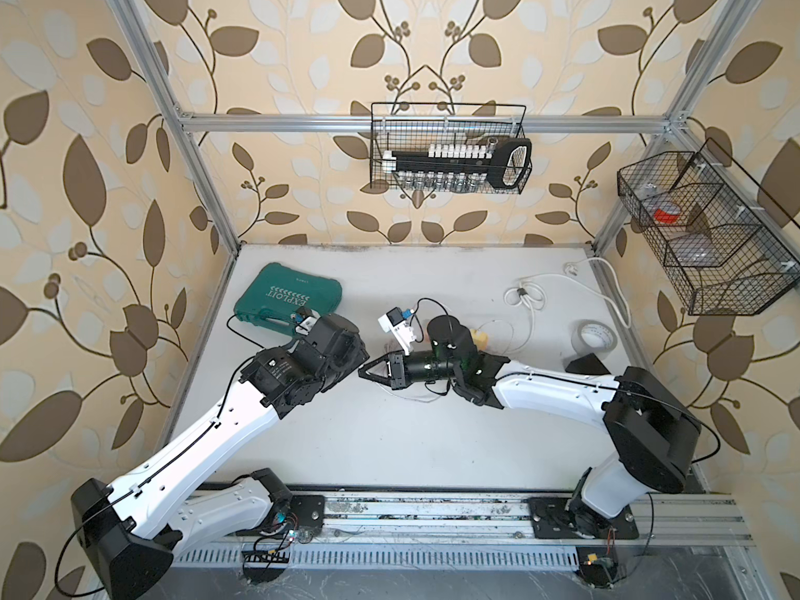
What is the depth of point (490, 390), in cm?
60.8
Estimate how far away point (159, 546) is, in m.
0.438
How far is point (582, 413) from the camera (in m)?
0.501
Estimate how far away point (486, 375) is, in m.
0.626
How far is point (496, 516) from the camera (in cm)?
76.4
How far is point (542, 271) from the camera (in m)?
1.169
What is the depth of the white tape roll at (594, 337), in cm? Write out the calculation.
Physical size ≈ 11.4 cm
Endpoints: (571, 334), (617, 340)
Size in the image = √((617 − 571)² + (340 − 334)²) = 46 px
Focal length ≈ 380 px
Distance from the camera = focal length × physical size / size in the image = 380 × 11.4 / 46 = 94.2 cm
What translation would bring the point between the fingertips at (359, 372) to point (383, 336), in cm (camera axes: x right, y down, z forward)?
4.7, -7.3, -2.1
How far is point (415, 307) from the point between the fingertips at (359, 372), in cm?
17.1
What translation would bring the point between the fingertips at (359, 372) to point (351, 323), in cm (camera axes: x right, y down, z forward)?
0.1, -11.0, -15.1
